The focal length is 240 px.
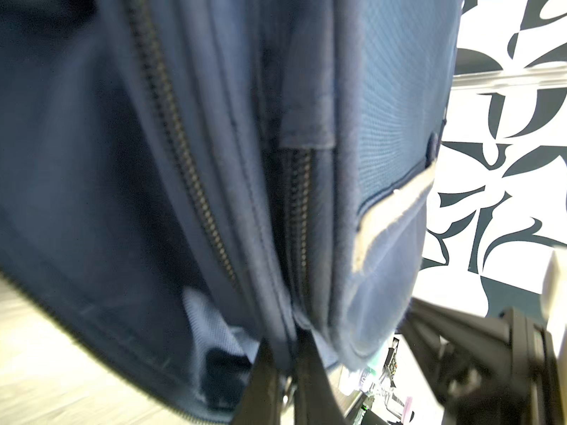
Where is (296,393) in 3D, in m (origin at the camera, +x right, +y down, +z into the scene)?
(0.004, 0.046, 0.066)

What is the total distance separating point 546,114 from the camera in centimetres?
56.8

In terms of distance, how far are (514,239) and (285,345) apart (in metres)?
0.779

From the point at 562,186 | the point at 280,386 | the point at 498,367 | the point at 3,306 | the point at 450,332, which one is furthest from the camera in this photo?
the point at 562,186

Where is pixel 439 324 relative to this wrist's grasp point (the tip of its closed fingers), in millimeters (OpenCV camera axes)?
(115, 29, 80)

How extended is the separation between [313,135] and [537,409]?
19.1cm

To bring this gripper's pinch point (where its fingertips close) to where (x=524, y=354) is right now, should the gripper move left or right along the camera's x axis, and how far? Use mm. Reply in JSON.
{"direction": "right", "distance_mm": 147}

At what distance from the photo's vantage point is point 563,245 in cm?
54.6

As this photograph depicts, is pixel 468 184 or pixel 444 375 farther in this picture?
pixel 468 184

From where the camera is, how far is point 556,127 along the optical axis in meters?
0.557

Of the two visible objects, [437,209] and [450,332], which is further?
[437,209]

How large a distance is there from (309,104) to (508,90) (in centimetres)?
85.9

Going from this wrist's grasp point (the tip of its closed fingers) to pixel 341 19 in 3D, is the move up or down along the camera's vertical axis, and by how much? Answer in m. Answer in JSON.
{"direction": "up", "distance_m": 0.082}

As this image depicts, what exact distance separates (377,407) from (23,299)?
24.30 inches

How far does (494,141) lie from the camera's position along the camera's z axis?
62.8cm

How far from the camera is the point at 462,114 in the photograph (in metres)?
0.673

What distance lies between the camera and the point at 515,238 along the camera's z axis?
1.957 ft

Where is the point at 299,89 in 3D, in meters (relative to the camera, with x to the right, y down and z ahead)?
(0.003, -0.025, 0.051)

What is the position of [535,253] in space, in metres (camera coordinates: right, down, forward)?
(0.606, 0.093, 0.574)

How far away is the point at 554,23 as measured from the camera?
0.441 m

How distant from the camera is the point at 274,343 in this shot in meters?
0.078

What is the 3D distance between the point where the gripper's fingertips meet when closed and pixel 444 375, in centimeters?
15.3

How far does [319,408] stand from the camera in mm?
62

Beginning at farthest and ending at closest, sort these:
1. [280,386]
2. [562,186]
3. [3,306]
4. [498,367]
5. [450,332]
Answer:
[562,186] → [450,332] → [498,367] → [3,306] → [280,386]

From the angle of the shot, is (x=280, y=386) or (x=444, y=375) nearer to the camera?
(x=280, y=386)

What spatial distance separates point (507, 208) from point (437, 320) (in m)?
0.636

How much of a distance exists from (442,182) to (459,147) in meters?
0.099
